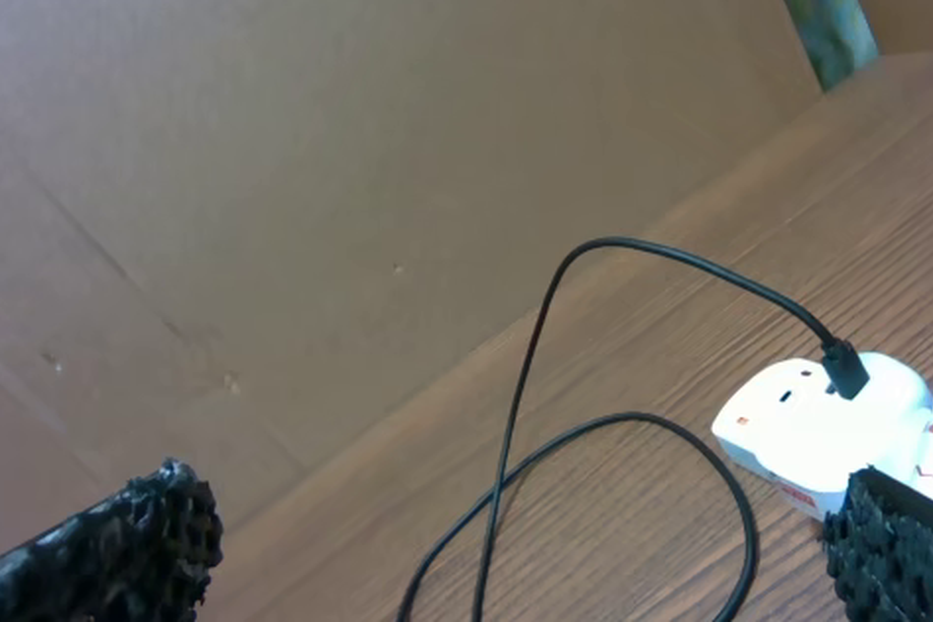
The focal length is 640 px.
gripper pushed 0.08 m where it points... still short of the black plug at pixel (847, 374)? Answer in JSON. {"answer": true}
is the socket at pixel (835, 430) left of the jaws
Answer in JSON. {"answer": false}
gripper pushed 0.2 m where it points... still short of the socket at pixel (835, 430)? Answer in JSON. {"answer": false}
